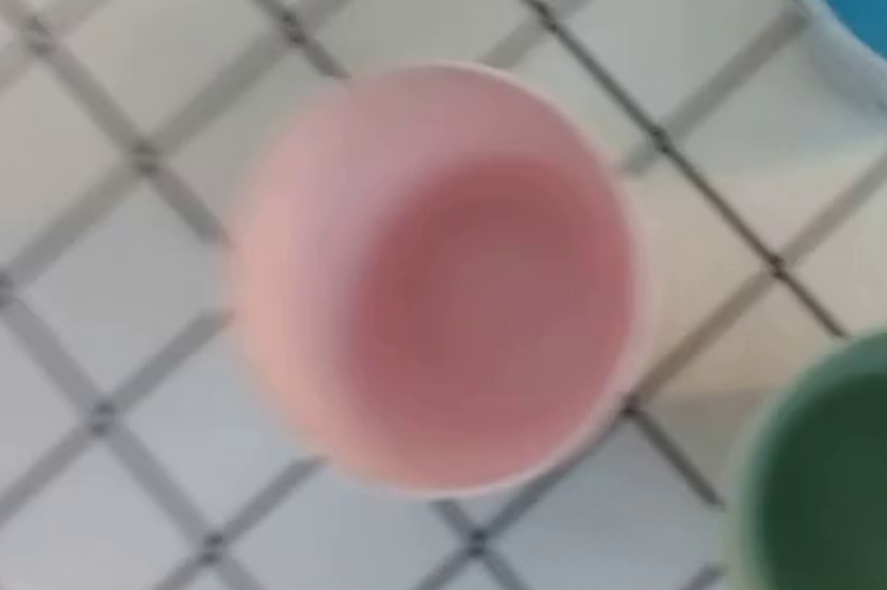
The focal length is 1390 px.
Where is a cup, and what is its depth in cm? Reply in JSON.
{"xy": [441, 283], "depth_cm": 33.3}
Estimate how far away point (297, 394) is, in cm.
25.4
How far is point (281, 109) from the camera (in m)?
0.353
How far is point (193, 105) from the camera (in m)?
0.355
